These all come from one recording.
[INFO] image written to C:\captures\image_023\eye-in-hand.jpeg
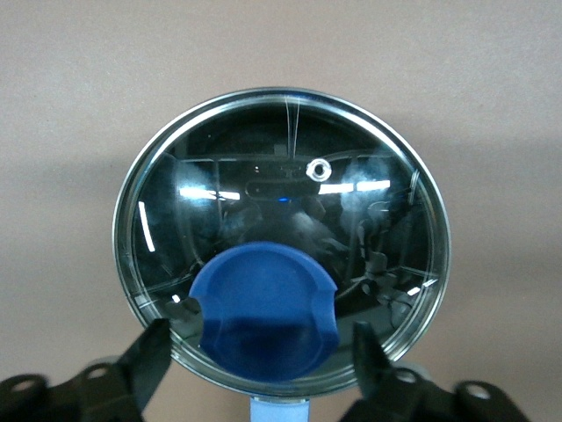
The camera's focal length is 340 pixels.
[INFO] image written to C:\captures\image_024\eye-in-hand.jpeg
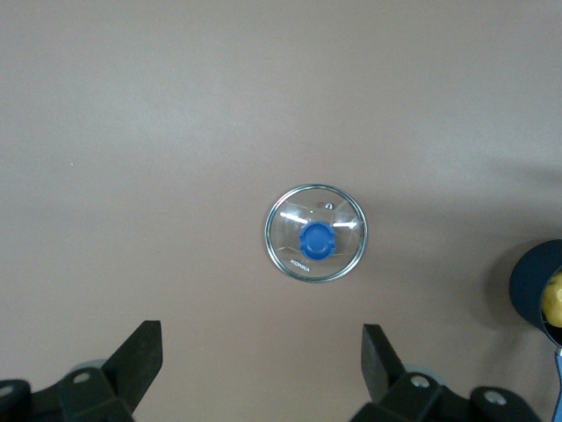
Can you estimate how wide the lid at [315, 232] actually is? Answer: It measures about 17.3 cm.
